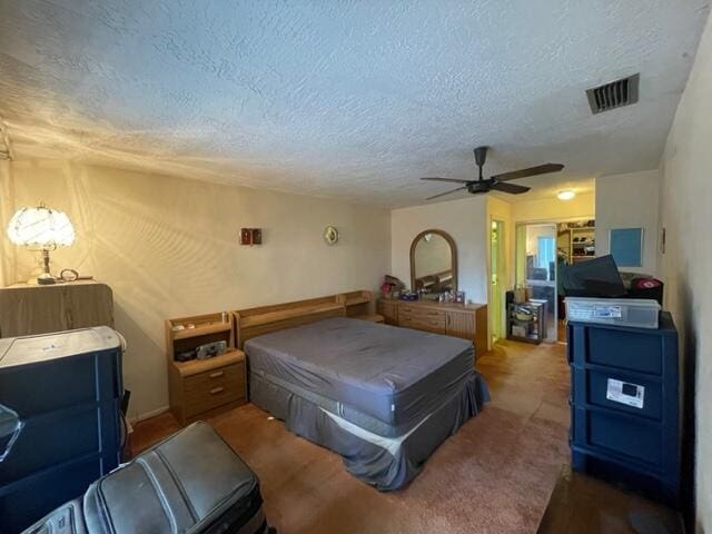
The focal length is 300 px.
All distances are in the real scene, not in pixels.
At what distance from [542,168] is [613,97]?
671 millimetres

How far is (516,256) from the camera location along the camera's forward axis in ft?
18.5

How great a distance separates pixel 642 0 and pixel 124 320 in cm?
407

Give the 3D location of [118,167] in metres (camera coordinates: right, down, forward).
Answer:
(-2.27, -0.95, 2.88)

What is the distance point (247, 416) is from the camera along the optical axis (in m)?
3.07

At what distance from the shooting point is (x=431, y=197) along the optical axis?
4.47 m

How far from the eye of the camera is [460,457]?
2.38 metres

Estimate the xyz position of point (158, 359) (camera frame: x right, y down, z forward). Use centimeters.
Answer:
(-208, 98, 317)

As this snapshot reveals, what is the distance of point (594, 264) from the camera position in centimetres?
161

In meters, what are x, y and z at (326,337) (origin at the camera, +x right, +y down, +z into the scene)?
(-0.34, 0.82, 3.51)

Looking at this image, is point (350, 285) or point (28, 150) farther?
point (350, 285)

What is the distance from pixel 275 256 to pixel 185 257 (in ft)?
3.64

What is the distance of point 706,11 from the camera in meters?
1.13

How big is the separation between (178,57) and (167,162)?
68.2 inches

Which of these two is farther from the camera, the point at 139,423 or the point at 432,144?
the point at 139,423

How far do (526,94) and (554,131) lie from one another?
72 cm

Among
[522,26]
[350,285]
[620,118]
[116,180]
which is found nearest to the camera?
[522,26]

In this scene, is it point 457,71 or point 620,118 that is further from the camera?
point 620,118

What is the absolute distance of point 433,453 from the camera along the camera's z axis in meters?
2.43

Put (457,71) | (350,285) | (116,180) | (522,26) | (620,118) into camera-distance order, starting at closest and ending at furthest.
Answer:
(522,26) → (457,71) → (620,118) → (116,180) → (350,285)

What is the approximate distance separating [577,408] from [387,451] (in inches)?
49.7

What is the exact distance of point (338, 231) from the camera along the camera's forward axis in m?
4.90

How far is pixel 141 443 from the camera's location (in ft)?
8.71
